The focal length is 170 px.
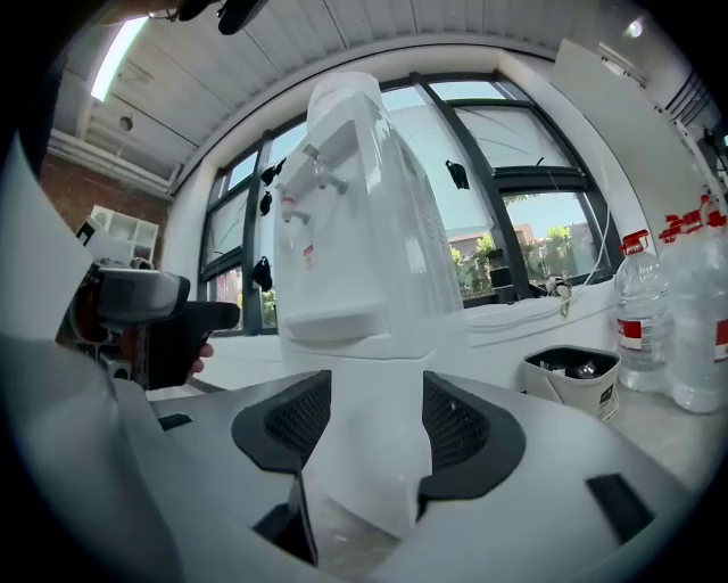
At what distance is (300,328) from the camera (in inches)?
8.48

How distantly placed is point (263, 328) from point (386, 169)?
1298mm

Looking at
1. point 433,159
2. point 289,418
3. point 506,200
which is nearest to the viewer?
point 289,418

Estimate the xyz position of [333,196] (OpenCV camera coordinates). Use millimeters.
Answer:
(-66, -162, 267)

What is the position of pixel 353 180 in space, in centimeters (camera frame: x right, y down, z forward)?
(-3.0, -17.3, 24.0)

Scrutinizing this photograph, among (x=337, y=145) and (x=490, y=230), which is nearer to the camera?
(x=337, y=145)

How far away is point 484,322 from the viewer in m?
0.470

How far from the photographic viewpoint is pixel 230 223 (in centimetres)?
131.7

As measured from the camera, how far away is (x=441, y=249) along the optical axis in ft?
1.017

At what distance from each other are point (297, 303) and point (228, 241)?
1.616m

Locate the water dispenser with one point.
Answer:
(365,444)

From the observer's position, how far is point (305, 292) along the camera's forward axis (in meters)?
0.301

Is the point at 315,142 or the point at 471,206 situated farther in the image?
the point at 471,206

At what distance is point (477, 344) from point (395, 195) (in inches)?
19.64

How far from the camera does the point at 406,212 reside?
190 mm

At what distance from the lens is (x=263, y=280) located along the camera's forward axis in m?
1.126

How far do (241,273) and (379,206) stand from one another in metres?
1.397

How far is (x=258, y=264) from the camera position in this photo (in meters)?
1.146
